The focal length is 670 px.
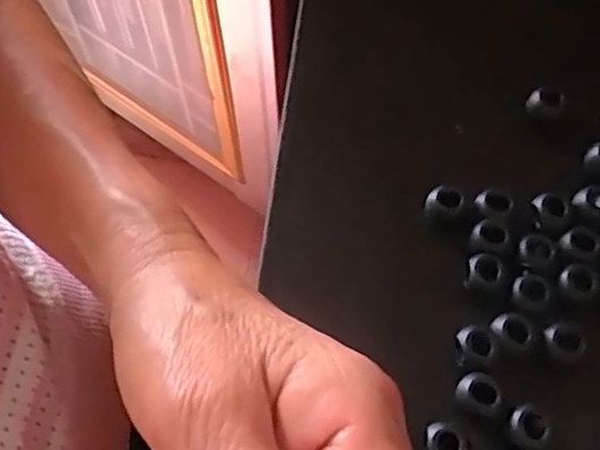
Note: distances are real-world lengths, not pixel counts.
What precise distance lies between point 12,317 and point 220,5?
0.438 meters

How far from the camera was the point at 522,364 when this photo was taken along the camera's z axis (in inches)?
8.76

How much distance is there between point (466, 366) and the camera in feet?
0.742

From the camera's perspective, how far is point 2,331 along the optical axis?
286 mm

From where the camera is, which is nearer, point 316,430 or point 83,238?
point 316,430

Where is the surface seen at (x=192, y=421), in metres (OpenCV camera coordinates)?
(-0.024, 0.044, 0.150)

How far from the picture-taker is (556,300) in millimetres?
236

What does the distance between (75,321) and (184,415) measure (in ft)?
0.682

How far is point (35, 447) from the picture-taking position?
0.281m

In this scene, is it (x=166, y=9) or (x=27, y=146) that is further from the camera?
(x=166, y=9)

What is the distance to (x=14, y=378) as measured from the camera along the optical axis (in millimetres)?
283

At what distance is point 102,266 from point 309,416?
0.295 feet

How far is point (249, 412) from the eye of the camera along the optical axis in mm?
151

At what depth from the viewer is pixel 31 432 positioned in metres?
0.281

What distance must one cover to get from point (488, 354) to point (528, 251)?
0.042m

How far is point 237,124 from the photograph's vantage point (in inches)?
31.66

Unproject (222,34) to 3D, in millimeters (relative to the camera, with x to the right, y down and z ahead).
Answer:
(-79, -193, 683)

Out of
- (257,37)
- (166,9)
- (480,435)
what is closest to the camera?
(480,435)

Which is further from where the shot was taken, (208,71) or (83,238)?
(208,71)

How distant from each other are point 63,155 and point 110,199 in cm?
3.4

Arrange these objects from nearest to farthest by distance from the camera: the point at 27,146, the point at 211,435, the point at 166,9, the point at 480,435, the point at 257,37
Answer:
the point at 211,435
the point at 480,435
the point at 27,146
the point at 257,37
the point at 166,9

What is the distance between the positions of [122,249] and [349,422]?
91 millimetres

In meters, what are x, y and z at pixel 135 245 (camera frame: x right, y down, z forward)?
(-0.050, 0.006, 0.203)
